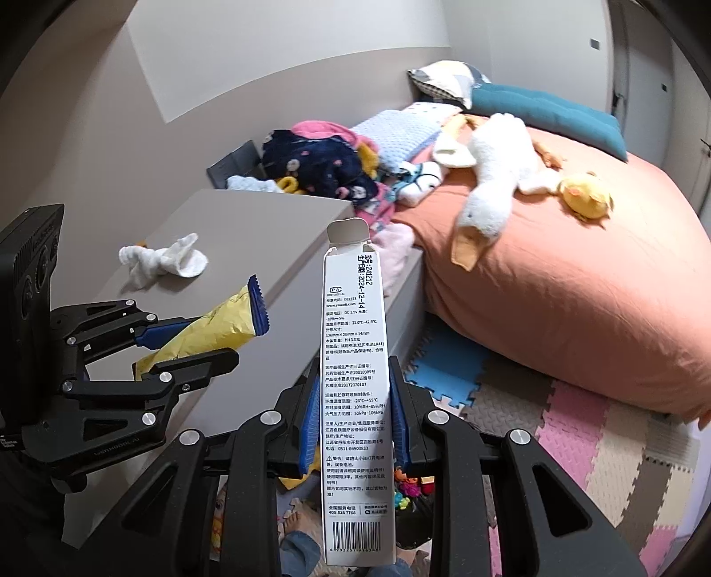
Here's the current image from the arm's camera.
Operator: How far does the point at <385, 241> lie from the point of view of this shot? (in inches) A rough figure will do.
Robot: 28 inches
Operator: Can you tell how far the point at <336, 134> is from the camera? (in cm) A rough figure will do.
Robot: 61 centimeters
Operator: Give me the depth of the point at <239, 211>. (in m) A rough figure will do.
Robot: 0.45 meters
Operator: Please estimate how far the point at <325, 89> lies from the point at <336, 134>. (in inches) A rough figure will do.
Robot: 17 inches
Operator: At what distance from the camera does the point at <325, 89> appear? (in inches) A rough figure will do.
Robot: 32 inches
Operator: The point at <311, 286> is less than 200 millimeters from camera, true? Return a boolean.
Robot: false
